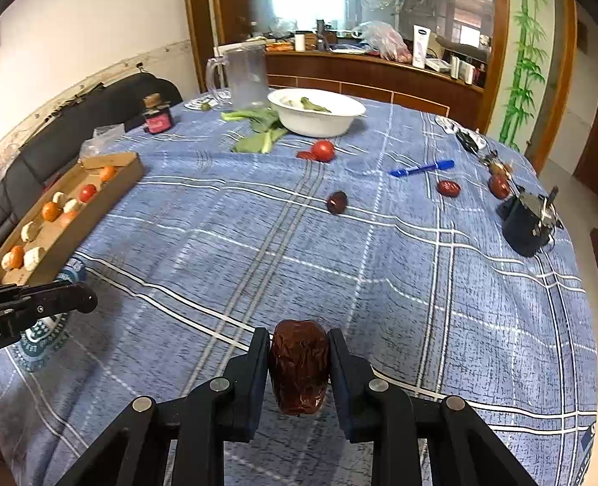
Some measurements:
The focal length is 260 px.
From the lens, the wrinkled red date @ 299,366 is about 9.4 cm away.
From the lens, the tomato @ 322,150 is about 31.6 cm away.
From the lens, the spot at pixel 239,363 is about 8.6 cm away.
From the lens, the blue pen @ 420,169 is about 31.4 cm away.
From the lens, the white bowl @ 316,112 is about 31.8 cm away.
